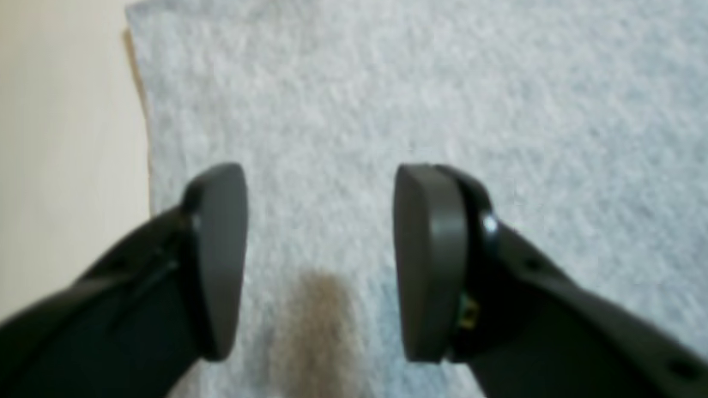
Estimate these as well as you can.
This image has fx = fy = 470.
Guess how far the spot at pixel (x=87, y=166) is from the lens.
21.6 centimetres
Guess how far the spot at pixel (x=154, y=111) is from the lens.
21.4 centimetres
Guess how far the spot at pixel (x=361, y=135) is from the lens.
18.2 centimetres
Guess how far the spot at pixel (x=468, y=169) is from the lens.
16.5 centimetres
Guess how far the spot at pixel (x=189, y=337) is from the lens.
9.2 centimetres
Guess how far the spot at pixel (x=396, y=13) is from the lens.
19.6 centimetres
